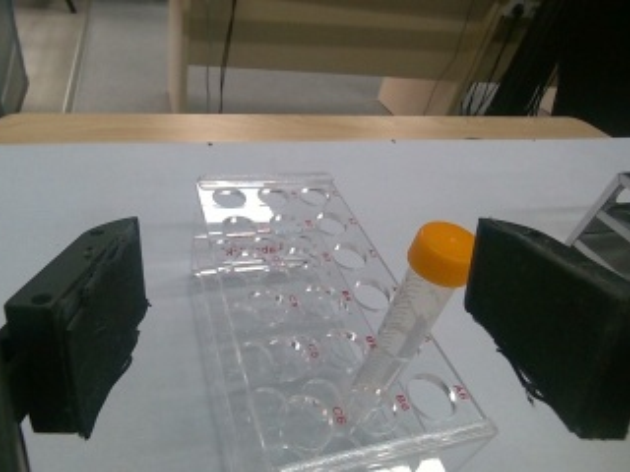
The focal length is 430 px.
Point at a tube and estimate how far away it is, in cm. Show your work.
Location: (424, 295)
Endpoints: (379, 402), (455, 225)
Size in the image = √((455 - 379)² + (402 - 225)²) = 193 px
Real size ≈ 6.6 cm
Depth = focal length · real size / size in the image = 430 · 6.6 / 193 = 14.7 cm
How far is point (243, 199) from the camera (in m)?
0.224
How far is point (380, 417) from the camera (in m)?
0.142
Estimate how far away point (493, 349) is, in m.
0.262
